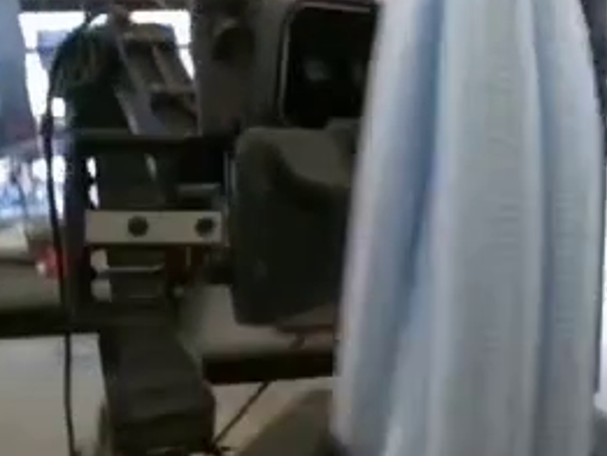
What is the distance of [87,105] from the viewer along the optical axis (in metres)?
0.556

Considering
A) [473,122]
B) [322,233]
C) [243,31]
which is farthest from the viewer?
[243,31]

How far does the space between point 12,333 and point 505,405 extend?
36.11 inches

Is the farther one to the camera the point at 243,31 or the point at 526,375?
the point at 243,31

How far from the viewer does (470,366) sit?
7.3cm

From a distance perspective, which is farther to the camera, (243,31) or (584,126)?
(243,31)

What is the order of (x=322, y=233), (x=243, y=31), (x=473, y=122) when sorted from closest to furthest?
1. (x=473, y=122)
2. (x=322, y=233)
3. (x=243, y=31)

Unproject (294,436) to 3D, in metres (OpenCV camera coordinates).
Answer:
(-0.001, 0.025, 0.087)

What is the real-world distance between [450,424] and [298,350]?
90.2 cm

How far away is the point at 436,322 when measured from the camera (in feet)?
0.249

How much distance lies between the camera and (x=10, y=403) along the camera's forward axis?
3105mm

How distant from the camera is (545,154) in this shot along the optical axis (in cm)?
7.4

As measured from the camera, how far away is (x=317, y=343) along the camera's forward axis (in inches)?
38.49

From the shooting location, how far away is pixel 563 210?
7.5cm

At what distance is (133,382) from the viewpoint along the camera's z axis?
59.4 centimetres

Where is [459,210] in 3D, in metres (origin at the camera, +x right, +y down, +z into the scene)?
(0.016, -0.002, 0.074)

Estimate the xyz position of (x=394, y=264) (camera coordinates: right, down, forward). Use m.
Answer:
(0.010, 0.004, 0.081)

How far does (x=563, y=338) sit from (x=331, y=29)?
218 millimetres

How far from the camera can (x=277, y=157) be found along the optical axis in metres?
0.229

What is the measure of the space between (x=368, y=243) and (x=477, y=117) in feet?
0.061

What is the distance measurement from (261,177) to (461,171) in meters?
0.159

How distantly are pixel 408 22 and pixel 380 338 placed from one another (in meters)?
0.034
